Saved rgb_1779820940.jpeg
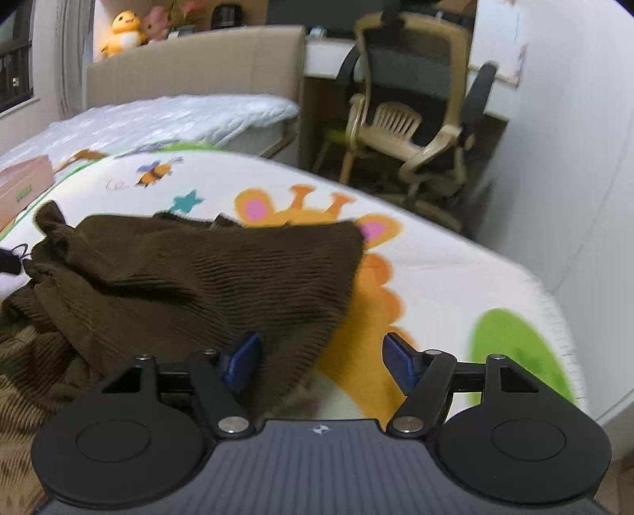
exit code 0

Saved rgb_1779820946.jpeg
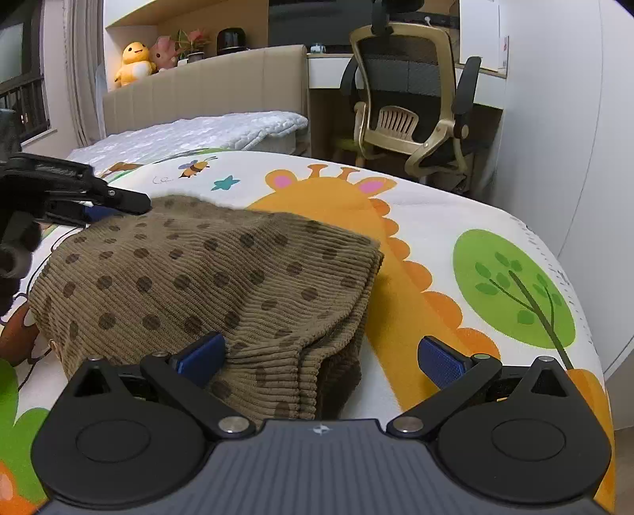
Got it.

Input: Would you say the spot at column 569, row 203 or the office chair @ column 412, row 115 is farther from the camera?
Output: The office chair @ column 412, row 115.
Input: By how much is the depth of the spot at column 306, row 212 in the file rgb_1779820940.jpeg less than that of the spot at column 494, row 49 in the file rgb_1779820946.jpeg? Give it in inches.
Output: 24.4 in.
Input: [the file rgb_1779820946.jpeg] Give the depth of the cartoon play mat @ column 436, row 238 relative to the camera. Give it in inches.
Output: 11.3 in.
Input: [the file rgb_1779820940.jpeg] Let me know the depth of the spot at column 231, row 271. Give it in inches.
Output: 6.4 in.
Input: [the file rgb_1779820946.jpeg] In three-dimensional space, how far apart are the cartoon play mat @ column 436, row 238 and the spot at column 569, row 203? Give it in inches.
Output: 25.8 in.
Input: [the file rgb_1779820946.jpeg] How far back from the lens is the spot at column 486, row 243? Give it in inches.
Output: 11.0 in.
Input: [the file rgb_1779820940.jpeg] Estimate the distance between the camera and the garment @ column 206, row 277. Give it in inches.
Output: 6.3 in.
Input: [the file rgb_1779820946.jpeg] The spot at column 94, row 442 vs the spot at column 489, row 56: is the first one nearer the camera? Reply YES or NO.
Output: YES.
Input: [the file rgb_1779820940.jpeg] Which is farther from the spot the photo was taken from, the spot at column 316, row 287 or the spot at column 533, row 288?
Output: The spot at column 533, row 288.
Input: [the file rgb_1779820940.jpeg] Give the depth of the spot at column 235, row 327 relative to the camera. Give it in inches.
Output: 5.9 in.
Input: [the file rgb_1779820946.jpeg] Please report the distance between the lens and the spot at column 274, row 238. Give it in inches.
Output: 7.0 in.
